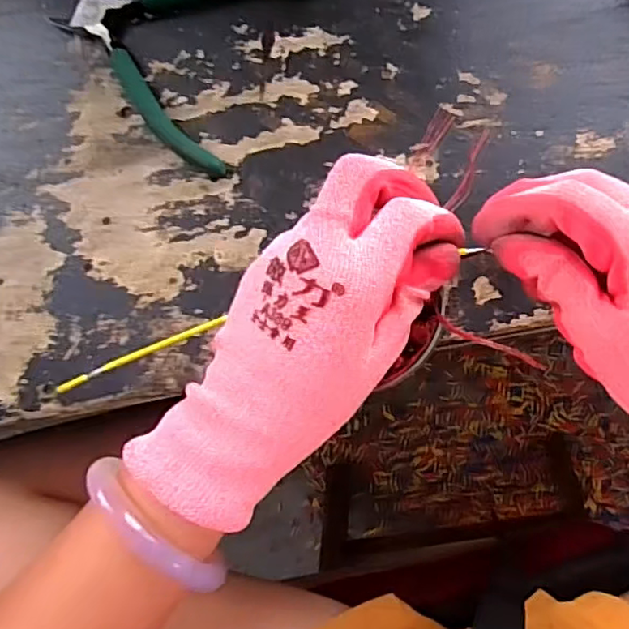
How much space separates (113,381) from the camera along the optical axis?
1.144 ft

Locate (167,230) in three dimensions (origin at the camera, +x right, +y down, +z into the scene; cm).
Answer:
(-7.8, -4.9, 35.7)

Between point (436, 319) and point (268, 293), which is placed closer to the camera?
point (268, 293)

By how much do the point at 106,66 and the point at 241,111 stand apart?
8.7 centimetres

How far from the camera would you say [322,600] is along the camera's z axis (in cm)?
51.4

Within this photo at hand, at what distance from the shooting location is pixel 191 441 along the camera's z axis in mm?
239

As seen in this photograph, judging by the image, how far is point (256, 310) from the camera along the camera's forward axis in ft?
0.78

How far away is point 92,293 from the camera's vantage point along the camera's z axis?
36.2 cm

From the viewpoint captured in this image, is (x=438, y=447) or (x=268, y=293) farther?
(x=438, y=447)

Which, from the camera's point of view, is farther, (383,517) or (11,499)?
(383,517)

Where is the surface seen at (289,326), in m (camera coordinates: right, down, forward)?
(-0.006, 0.004, 0.226)

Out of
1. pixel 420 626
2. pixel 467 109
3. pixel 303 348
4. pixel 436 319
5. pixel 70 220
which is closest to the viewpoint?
pixel 303 348

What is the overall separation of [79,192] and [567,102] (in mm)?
287

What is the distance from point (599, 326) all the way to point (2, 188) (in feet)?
1.12

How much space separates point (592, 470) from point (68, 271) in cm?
71.9

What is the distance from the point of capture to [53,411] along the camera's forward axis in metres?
0.36

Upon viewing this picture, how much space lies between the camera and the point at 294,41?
0.35 metres

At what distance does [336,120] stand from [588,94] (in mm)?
145

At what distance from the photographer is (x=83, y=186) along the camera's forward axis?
1.233 ft

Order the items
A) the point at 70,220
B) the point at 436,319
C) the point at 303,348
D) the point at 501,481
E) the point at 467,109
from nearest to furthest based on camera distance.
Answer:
the point at 303,348, the point at 436,319, the point at 467,109, the point at 70,220, the point at 501,481

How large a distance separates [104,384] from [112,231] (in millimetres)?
87

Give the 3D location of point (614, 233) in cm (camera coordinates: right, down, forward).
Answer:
(10.9, -2.9, 19.5)

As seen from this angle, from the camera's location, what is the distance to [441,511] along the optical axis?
0.83 m
